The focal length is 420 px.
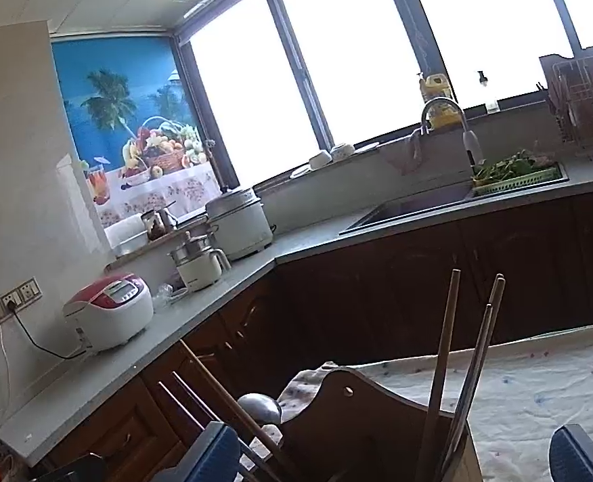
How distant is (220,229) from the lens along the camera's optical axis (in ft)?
6.299

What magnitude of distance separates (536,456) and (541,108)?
149.9 cm

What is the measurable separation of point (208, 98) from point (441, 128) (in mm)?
1488

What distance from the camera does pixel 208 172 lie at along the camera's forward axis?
242.2 cm

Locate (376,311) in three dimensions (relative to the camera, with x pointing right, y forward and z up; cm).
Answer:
(28.4, 145.0, -25.1)

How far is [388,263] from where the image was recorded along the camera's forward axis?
1.363 metres

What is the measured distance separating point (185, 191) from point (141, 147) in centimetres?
35.5

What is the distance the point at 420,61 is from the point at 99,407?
1.847 m

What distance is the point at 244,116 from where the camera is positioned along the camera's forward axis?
2.392 m

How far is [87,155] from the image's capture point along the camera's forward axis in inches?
69.90

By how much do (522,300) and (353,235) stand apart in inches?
23.63

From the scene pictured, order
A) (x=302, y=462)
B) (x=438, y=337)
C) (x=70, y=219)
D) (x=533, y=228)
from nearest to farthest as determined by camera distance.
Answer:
(x=302, y=462) < (x=533, y=228) < (x=438, y=337) < (x=70, y=219)

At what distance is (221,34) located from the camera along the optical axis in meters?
2.310

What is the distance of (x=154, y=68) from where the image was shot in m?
2.220

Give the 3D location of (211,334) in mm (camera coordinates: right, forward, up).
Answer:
(-276, 1290, -284)

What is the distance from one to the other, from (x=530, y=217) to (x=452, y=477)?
1089mm

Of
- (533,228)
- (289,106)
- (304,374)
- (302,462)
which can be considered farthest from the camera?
(289,106)

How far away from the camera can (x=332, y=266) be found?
1481 mm

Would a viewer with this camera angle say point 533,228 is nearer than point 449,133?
Yes

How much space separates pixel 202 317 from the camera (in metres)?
1.271

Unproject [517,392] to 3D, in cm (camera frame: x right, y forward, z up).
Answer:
(24.3, 39.4, -16.7)

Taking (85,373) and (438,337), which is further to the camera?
(438,337)

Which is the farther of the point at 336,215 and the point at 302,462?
the point at 336,215
